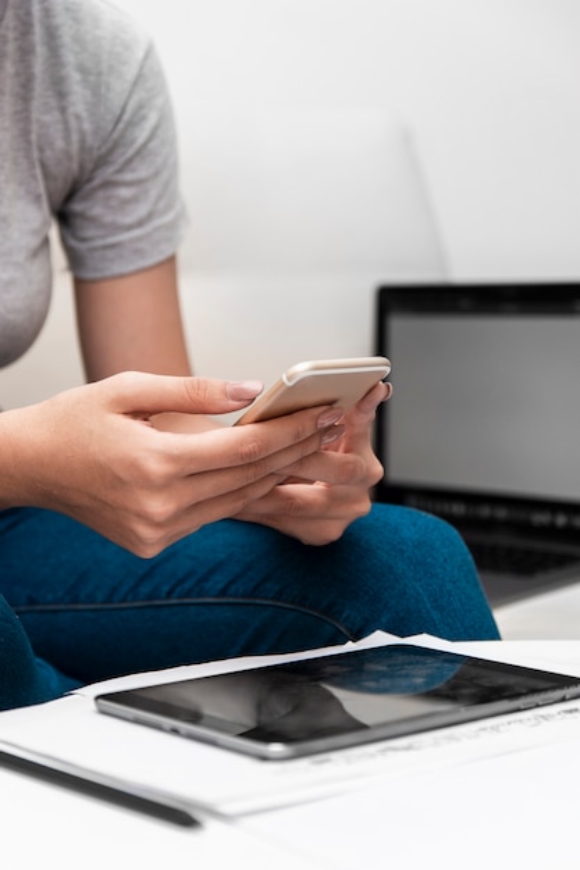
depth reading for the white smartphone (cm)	115.2
